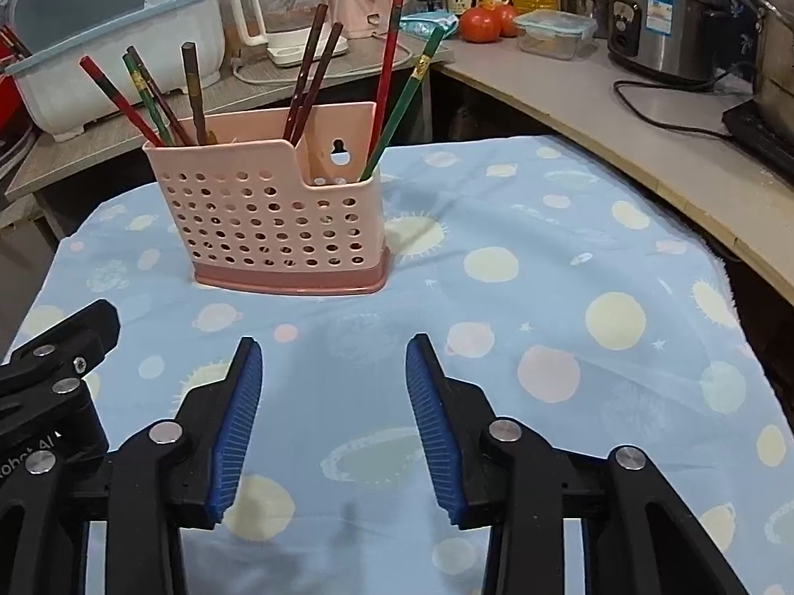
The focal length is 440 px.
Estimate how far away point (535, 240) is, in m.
0.376
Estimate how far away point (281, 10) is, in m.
0.903
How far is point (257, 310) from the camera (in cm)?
36.9
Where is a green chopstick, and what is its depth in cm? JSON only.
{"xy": [437, 33], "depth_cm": 24.9}
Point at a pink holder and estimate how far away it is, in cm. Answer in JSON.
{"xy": [270, 216], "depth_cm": 33.3}
